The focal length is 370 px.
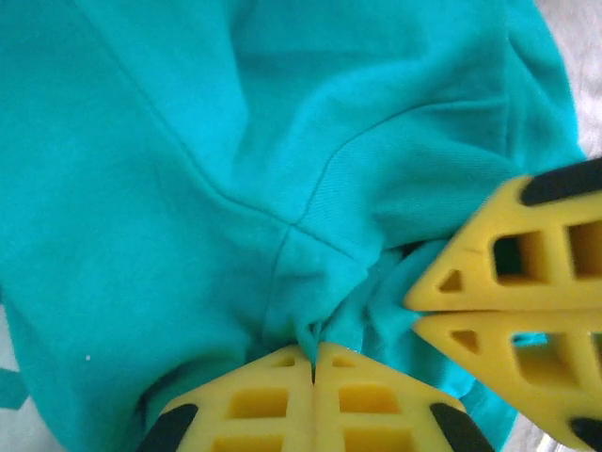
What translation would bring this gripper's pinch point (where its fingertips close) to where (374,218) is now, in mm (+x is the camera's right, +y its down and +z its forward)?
(17, -37, 3)

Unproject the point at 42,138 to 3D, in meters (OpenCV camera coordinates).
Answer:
(-0.048, -0.016, 0.067)

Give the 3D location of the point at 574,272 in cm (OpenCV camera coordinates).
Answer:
(5.2, 0.9, 7.1)

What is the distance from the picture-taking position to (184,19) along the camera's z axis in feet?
0.24

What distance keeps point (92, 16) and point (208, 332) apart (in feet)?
0.21

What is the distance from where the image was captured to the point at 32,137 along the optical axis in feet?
0.22

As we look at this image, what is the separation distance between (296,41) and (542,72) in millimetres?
97

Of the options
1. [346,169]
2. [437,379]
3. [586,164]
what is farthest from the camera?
[437,379]

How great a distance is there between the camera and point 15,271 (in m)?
0.07

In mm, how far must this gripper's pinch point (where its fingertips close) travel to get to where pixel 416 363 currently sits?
44

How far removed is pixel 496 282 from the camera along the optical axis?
2.93 inches

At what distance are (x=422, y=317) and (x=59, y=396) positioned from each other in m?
0.08

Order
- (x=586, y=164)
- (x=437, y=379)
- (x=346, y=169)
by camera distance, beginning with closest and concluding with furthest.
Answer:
(x=586, y=164), (x=346, y=169), (x=437, y=379)

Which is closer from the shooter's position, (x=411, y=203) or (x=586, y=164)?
(x=586, y=164)

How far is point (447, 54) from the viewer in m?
0.10

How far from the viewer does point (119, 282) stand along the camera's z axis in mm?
73

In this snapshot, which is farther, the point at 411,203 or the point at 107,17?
the point at 411,203

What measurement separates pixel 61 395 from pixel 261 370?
0.138 ft

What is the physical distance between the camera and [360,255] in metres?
0.09

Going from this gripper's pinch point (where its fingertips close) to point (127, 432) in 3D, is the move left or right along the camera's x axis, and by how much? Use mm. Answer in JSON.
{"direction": "left", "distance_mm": 41}

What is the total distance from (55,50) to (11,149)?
0.064ft

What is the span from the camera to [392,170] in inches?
3.75

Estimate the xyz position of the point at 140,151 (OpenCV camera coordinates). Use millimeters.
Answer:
(-32, -14, 70)

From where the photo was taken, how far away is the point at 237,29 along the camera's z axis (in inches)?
3.53

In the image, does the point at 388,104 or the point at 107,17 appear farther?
the point at 388,104

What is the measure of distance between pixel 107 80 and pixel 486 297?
8.5 centimetres

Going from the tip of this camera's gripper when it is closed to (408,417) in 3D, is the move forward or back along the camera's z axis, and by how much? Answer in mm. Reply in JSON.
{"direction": "back", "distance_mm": 34}
